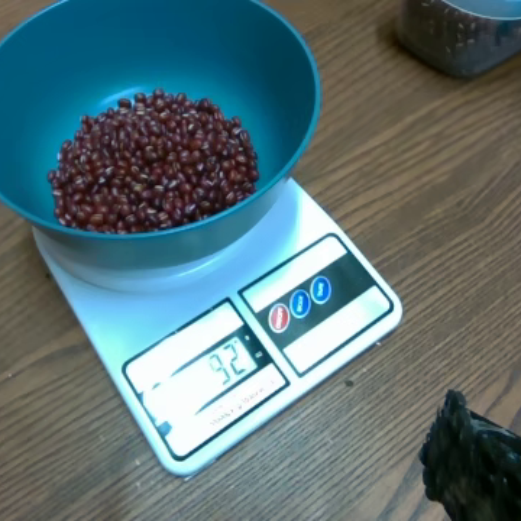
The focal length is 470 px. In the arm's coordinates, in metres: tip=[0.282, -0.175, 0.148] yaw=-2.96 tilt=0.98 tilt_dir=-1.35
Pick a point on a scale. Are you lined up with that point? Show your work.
Scale: pixel (223, 332)
Where the gripper would land if it went straight down: (225, 490)
Gap right in the image ≈ -0.001 m
Gap up in the image ≈ 0.074 m
Image right, in the arm's axes = (cos(yaw), sin(yaw)) = (cos(-2.96), sin(-2.96)) = (-0.984, -0.181)
Image up, in the arm's axes = (-sin(yaw), cos(yaw)) = (0.181, -0.984)
Move = gap right · image right + gap up · image up = -0.001 · (-0.984, -0.181) + 0.074 · (0.181, -0.984) = (0.014, -0.073) m
Goal = tip + move = (0.282, -0.175) + (0.014, -0.073) = (0.296, -0.248) m
Length of the move = √(0.014² + (-0.073)²) = 0.074 m
Lined up (within 0.02 m)? 0.074 ≥ 0.02, so no
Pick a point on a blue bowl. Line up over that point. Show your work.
Blue bowl: pixel (94, 51)
Where the gripper would land if it went straight down: (225, 490)
Gap right in the image ≈ -0.076 m
Gap up in the image ≈ 0.227 m
Image right, in the arm's axes = (cos(yaw), sin(yaw)) = (cos(-2.96), sin(-2.96)) = (-0.984, -0.181)
Image up, in the arm's axes = (-sin(yaw), cos(yaw)) = (0.181, -0.984)
Move = gap right · image right + gap up · image up = -0.076 · (-0.984, -0.181) + 0.227 · (0.181, -0.984) = (0.116, -0.210) m
Goal = tip + move = (0.282, -0.175) + (0.116, -0.210) = (0.398, -0.385) m
Length of the move = √(0.116² + (-0.210)²) = 0.240 m
Lined up to begin with (within 0.02 m)? 0.240 ≥ 0.02, so no
